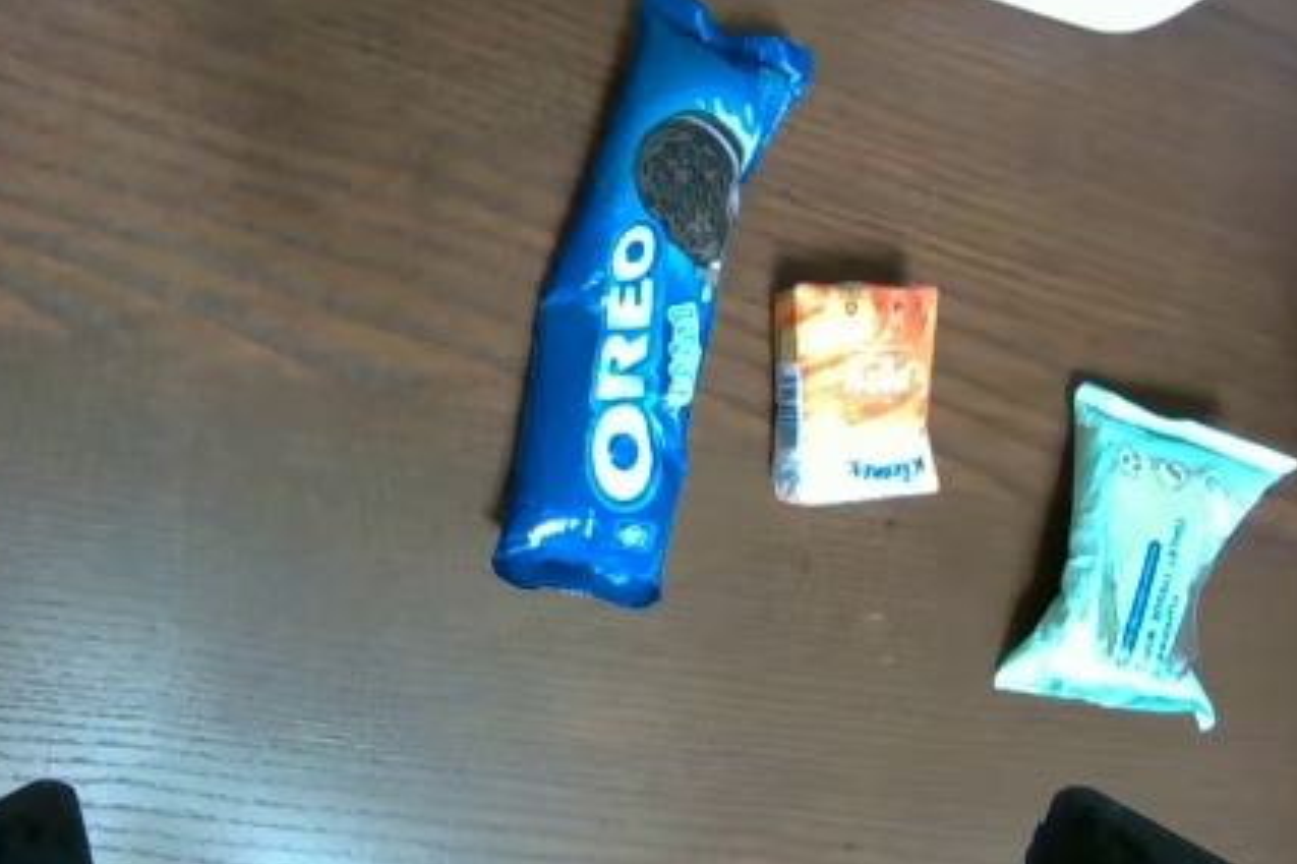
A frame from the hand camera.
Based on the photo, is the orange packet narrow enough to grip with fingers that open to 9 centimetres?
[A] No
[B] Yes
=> B
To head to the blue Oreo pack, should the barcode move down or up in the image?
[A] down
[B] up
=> B
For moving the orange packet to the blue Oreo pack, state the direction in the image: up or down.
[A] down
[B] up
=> B
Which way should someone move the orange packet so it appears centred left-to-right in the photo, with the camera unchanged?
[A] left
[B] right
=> A
